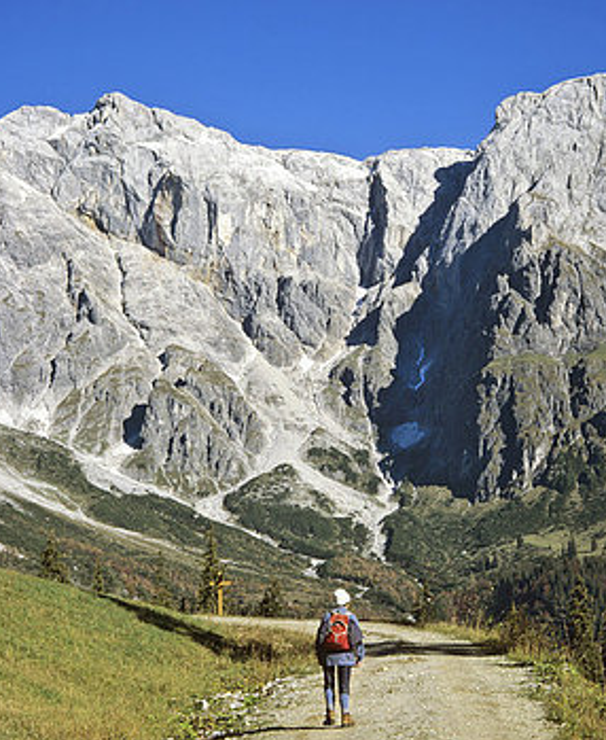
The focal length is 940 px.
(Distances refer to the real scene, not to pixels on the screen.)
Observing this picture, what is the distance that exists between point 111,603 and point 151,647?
25.5 ft

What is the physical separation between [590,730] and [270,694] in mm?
12949

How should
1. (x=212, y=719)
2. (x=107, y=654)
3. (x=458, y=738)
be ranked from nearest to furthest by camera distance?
(x=458, y=738) < (x=212, y=719) < (x=107, y=654)

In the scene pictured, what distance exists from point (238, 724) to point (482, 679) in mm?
10079

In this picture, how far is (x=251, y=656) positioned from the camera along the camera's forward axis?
3914cm

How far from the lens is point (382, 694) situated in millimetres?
29541

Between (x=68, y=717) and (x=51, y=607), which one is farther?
(x=51, y=607)

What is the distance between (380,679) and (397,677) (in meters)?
0.60

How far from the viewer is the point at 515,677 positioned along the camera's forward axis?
3284cm

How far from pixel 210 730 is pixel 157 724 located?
1.48 metres

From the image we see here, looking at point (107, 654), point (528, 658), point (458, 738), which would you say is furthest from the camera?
point (528, 658)

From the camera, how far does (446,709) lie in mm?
25942

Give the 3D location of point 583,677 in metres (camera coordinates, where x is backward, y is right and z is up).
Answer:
(-31.28, 9.37, -10.27)

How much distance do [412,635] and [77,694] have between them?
1204 inches

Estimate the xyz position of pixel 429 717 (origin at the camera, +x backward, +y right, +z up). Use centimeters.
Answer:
(-2466, 330, -908)

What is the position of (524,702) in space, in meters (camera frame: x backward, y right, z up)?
(-27.19, 6.41, -9.64)

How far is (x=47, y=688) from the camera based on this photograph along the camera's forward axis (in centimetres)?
2599

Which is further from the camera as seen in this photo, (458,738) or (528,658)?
(528,658)

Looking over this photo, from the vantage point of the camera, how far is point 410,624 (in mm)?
64201

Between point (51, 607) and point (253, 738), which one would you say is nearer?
point (253, 738)

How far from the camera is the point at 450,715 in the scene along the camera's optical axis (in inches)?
980

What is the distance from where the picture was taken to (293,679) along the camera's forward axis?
34865 mm

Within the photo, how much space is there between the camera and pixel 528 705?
26752mm
